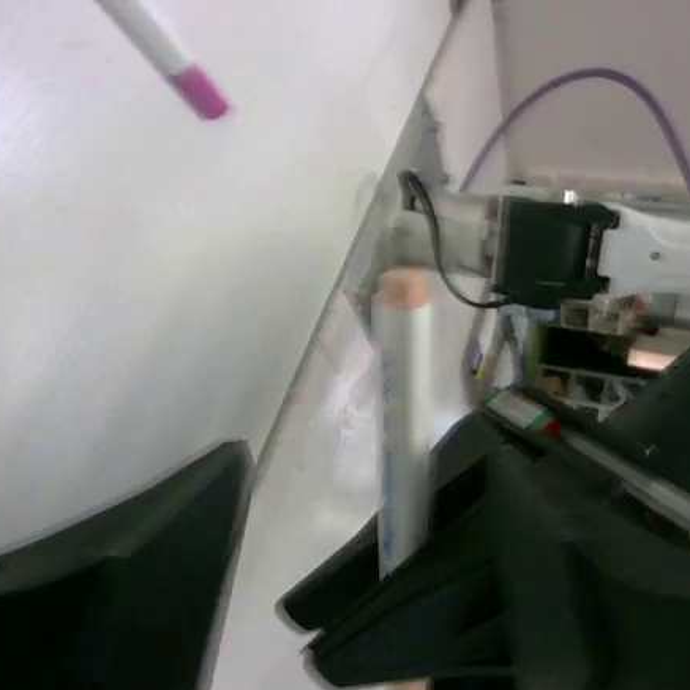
Straight-line range from the fingertips to the pink-tipped pen seen at (163, 51): 8 inches.
The white pen seen at (403, 411) sits 6 inches from the camera.
